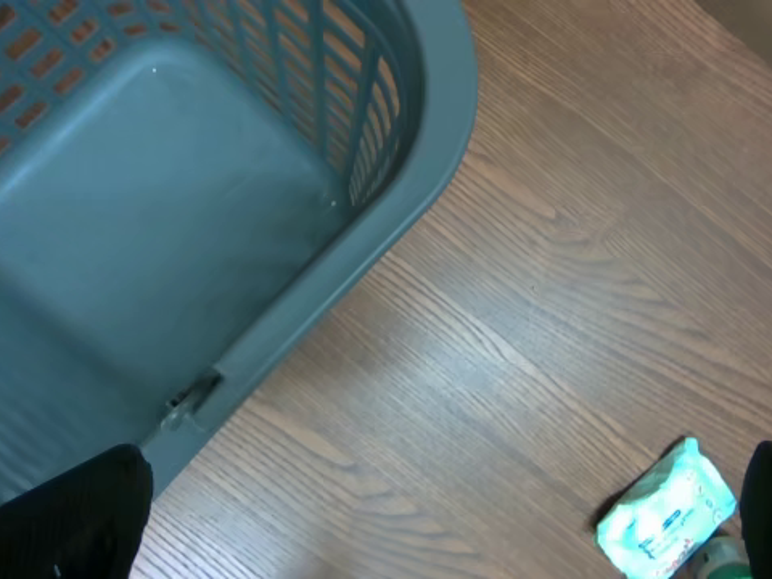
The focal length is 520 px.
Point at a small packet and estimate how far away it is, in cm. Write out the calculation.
Position in the image: (674, 507)
Edge pixels: (636, 483), (698, 545)
Size in the image = √((698 − 636)² + (545 − 483)²) = 88 px
Actual size ≈ 7.2 cm
Depth = focal length × actual size ÷ size in the image = 520 × 7.2 ÷ 88 = 42.5 cm
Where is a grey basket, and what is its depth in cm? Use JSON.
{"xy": [185, 153], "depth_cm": 43.5}
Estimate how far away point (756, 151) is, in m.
0.505
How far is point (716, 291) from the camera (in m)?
0.492
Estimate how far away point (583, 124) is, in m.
0.486
